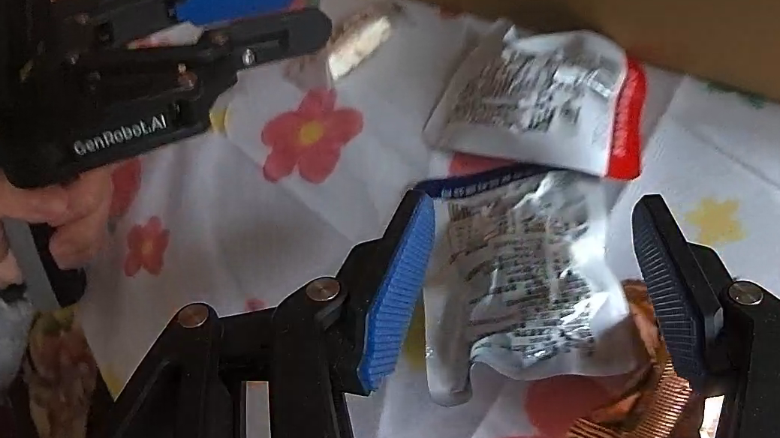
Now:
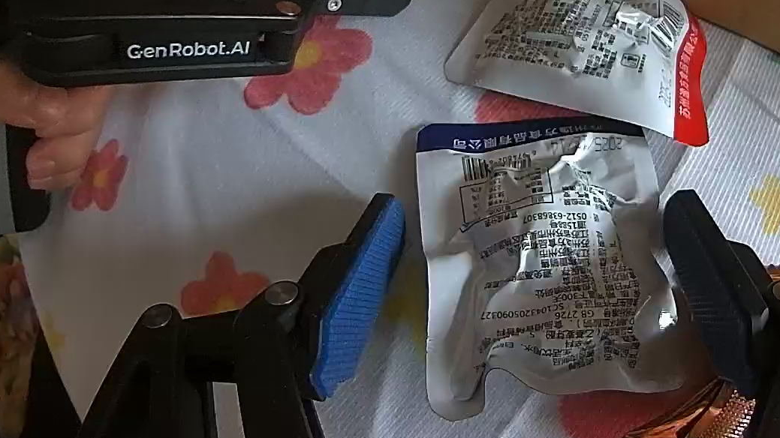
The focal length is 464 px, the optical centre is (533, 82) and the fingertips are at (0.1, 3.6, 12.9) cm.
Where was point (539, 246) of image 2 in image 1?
[505, 267]
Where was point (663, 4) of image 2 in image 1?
[600, 57]
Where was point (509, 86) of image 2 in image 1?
[472, 146]
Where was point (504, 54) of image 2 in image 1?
[468, 118]
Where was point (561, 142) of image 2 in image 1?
[526, 182]
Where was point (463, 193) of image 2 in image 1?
[450, 231]
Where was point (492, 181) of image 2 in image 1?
[470, 220]
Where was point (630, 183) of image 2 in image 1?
[581, 210]
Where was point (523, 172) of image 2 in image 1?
[494, 210]
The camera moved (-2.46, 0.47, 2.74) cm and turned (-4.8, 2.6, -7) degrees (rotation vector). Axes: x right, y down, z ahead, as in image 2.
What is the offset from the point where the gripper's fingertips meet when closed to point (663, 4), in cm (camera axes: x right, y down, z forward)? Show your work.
Match in image 1: (600, 57)
Lens distortion: small
Corrected for the turn = (600, 57) rotated by (4.8, -2.6, 7) degrees = (584, 25)
Disparity in x = 584 - 663 = -79 px
Pixels from centre = 584 - 533 = 51 px
Depth = (focal length * move right - pixels from centre * move ahead) / disparity = (464 * (-2.46) - 51 * 2.74) / (-79) = (-1141.44 - 139.74) / (-79) = -1281.18 / (-79) = 16.2 cm
Right of the camera ≈ 4.7 cm
Down from the camera ≈ -2.8 cm
From the fingertips = (right, down, depth) - fingertips = (4.7, -2.8, 16.2) - (0.1, 3.6, 12.9) = (4.6, -6.4, 3.3) cm
If I closed now, would that point be between the fingertips? no
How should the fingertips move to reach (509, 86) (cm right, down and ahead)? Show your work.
Match in image 1: (472, 146)
Lens distortion: small
Corrected for the turn = (472, 146) rotated by (4.8, -2.6, 7) degrees = (446, 98)
Disparity in x = 446 - 509 = -63 px
Pixels from centre = 446 - 533 = -87 px
Depth = (focal length * move right - pixels from centre * move ahead) / disparity = (464 * (-2.46) - (-87) * 2.74) / (-63) = (-1141.44 - (-238.38)) / (-63) = -903.06 / (-63) = 14.3 cm
Right of the camera = (x - centre x) * depth / focal length = (509 - 533) * 14.3 / 464 = -0.7 cm
Down from the camera = (y - centre y) * depth / focal length = (86 - 82) * 14.3 / 464 = 0.1 cm
From the fingertips = (right, down, depth) - fingertips = (-0.7, 0.1, 14.3) - (0.1, 3.6, 12.9) = (-0.8, -3.5, 1.4) cm
If I closed now, would that point be between the fingertips? no
